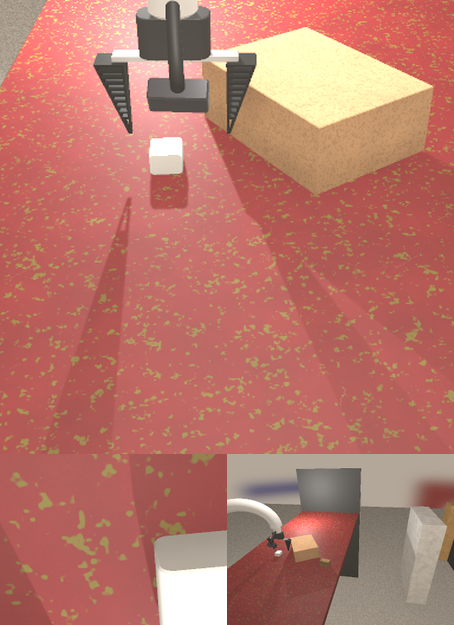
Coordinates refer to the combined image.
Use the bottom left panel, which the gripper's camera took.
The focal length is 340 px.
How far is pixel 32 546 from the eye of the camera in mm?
123

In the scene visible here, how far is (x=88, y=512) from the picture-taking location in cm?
11.6

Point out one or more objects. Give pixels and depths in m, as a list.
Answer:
- plug (215, 597): 0.099 m

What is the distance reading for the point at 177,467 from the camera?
0.358 ft

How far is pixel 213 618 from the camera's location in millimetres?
103

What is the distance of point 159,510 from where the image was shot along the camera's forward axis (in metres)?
0.115

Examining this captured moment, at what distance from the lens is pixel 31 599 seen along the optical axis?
13.2cm

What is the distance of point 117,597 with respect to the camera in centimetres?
13.1

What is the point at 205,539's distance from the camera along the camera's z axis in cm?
11.2
